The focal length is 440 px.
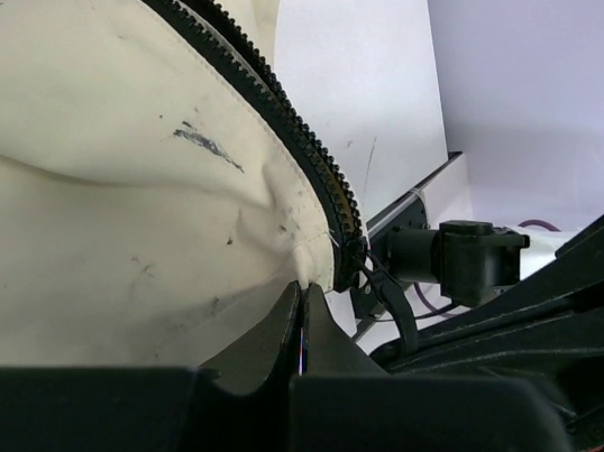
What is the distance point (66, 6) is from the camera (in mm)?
169

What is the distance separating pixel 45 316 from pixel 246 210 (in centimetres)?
11.5

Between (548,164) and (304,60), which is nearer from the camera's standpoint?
(304,60)

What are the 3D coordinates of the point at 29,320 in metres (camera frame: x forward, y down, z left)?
(0.206, 0.044, 0.126)

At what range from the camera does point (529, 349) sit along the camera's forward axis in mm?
142

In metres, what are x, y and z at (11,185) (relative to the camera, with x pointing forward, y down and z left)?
(0.197, -0.018, 0.127)

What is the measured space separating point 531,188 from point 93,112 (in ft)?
2.182

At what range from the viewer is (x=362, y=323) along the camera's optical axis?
490 mm

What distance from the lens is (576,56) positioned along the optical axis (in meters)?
0.572

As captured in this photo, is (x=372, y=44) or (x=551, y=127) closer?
(x=372, y=44)

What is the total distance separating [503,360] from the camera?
146 mm

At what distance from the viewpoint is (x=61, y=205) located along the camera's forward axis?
0.685 feet

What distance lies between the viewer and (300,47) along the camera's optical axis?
0.405 meters

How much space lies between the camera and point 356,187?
48.6 centimetres

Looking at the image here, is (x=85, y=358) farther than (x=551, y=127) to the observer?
No

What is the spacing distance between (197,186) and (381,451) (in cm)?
17.1
